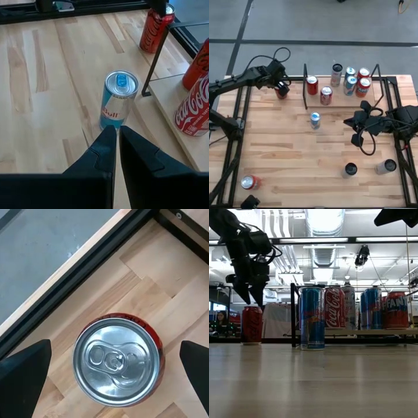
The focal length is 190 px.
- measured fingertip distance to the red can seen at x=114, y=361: 1.1 cm
